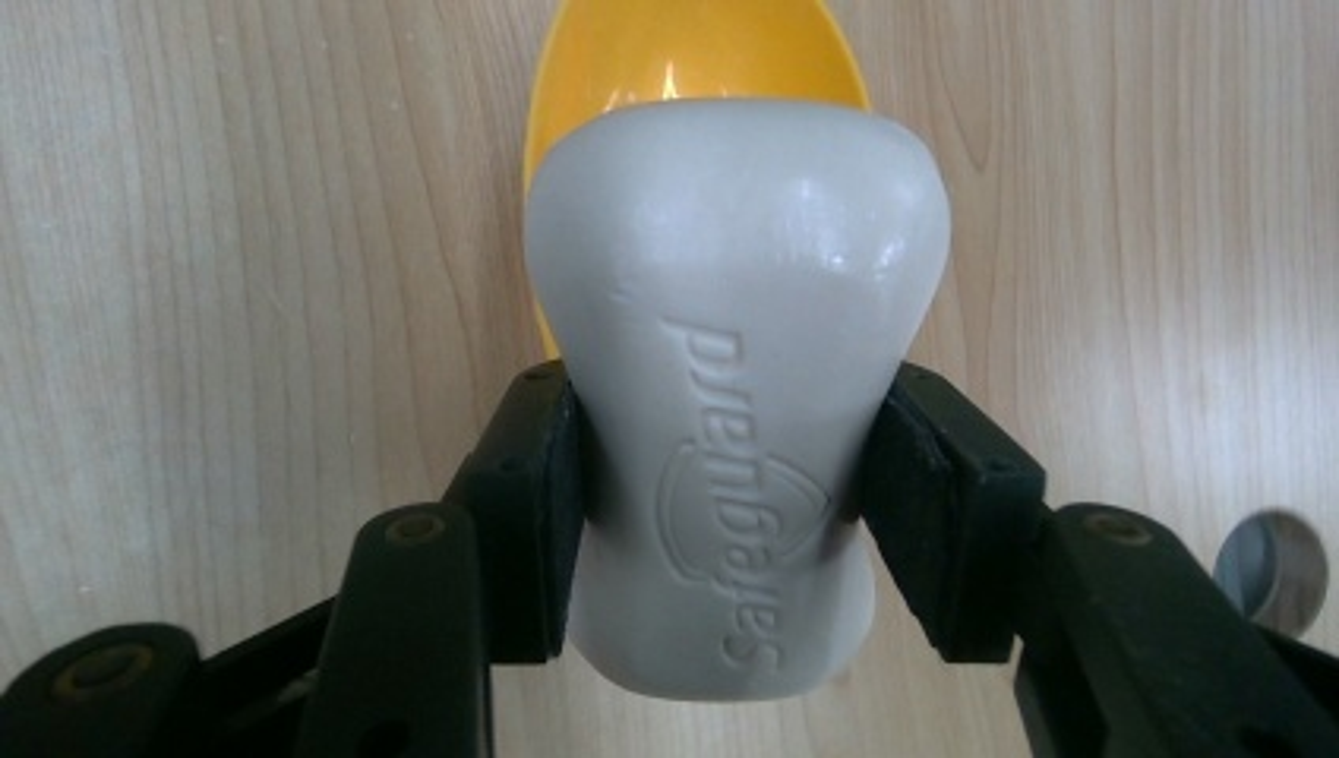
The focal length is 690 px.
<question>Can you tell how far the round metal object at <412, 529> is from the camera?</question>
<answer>0.081 meters.</answer>
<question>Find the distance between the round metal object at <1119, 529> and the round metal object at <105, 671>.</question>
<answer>0.108 meters.</answer>
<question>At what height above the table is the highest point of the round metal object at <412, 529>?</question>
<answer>0.107 meters.</answer>
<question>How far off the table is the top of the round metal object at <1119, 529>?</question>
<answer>0.123 meters.</answer>
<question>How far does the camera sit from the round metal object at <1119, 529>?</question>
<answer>0.081 meters.</answer>
